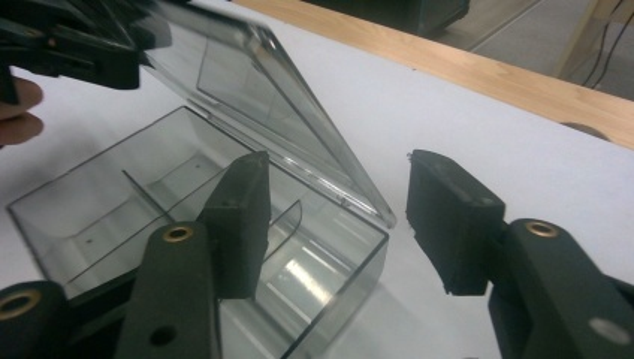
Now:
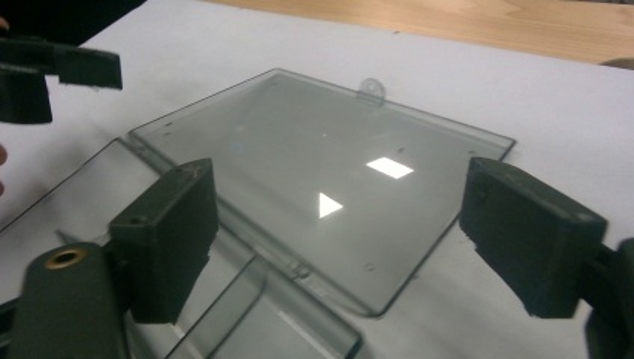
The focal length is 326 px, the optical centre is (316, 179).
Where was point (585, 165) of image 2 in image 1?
[534, 183]
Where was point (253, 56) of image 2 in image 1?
[296, 64]
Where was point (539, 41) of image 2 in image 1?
[518, 98]
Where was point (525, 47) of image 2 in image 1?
[508, 101]
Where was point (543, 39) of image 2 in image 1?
[521, 98]
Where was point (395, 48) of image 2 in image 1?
[412, 81]
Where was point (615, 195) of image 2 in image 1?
[550, 204]
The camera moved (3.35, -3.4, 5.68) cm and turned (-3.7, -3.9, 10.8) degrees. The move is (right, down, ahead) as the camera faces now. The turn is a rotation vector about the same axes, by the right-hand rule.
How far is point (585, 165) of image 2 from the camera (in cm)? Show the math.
Match in image 1: (534, 183)
Lens distortion: small
Without the rotation = (534, 183) rotated by (3.7, 3.9, -10.8) degrees = (564, 116)
Disparity in y = 116 − 165 = -49 px
Pixels from centre = 116 − 179 = -63 px
Depth = (focal length × move down − pixels from centre × move ahead) ÷ disparity = (326 × (-3.4) − (-63) × 5.68) ÷ (-49) = (-1108.4 − (-357.84)) ÷ (-49) = -750.56 ÷ (-49) = 15.3 cm
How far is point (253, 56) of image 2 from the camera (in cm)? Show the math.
Match in image 1: (296, 64)
Lens distortion: small
Without the rotation = (296, 64) rotated by (3.7, 3.9, -10.8) degrees = (294, 44)
Disparity in x = 294 − 253 = 41 px
Pixels from centre = 294 − 316 = -22 px
Depth = (focal length × move right − pixels from centre × move ahead) ÷ disparity = (326 × 3.35 − (-22) × 5.68) ÷ 41 = (1092.1 − (-124.96)) ÷ 41 = 1217.06 ÷ 41 = 29.7 cm
